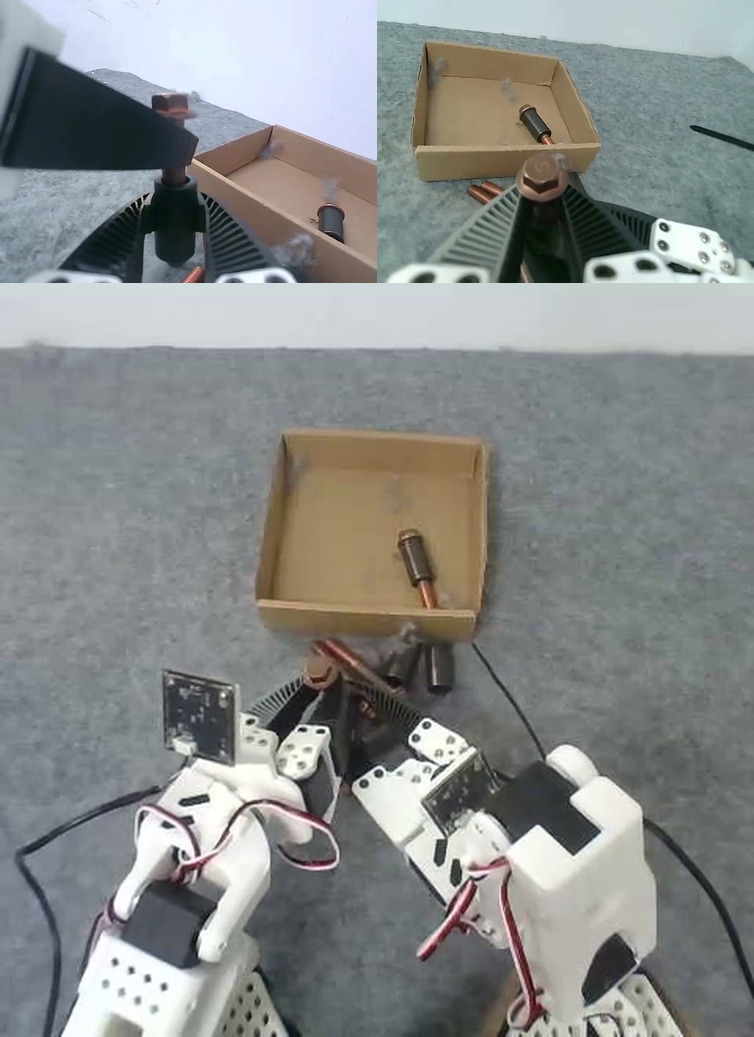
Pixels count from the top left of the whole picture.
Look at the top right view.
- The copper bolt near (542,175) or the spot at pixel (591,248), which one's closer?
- the spot at pixel (591,248)
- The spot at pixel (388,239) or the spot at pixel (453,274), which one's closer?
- the spot at pixel (453,274)
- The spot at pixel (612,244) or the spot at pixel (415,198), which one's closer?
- the spot at pixel (612,244)
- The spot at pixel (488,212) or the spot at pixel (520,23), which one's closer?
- the spot at pixel (488,212)
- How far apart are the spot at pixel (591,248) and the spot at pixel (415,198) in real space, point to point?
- ~18.4 centimeters
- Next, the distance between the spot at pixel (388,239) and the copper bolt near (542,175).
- Just about 15.1 centimeters.
